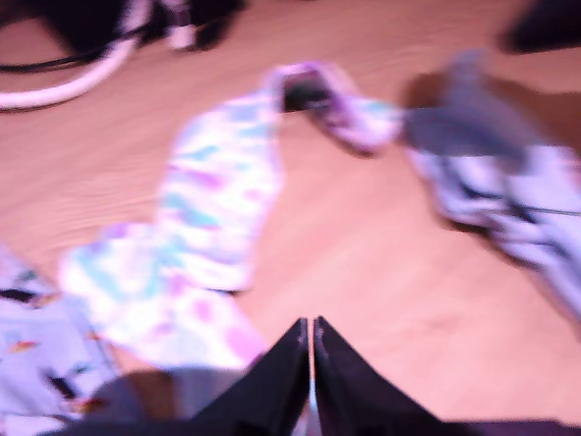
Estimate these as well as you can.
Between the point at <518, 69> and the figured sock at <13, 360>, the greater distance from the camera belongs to the point at <518, 69>.
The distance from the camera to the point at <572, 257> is 29.4 centimetres.
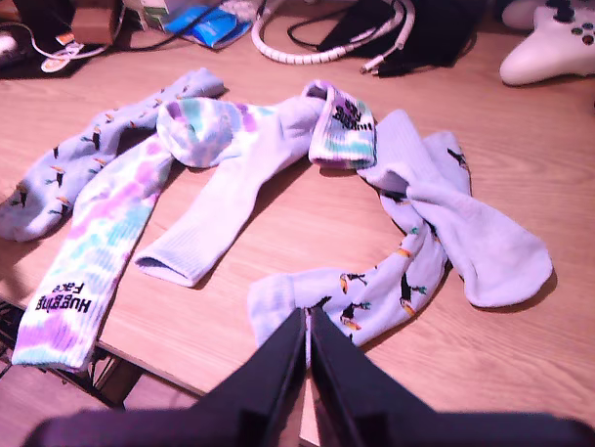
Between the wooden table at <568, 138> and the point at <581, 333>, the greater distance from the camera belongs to the wooden table at <568, 138>.
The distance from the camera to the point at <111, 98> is 60.8 centimetres.
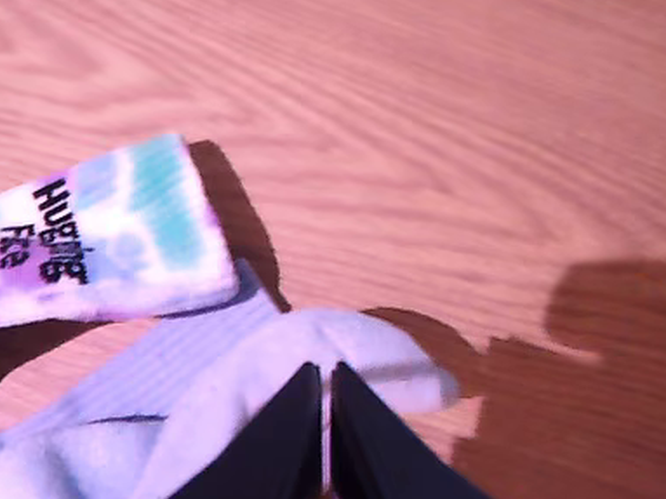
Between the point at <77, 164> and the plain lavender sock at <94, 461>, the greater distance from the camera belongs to the point at <77, 164>.
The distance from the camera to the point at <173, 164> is 25.2 centimetres.
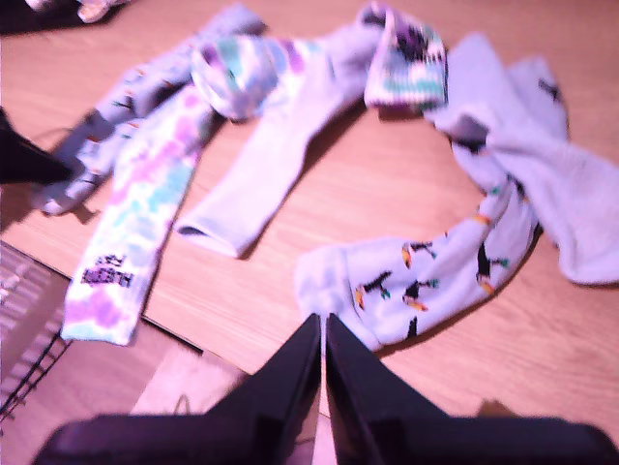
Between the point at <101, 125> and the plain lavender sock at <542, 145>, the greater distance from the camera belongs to the point at <101, 125>.
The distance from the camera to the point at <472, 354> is 24.8 centimetres.
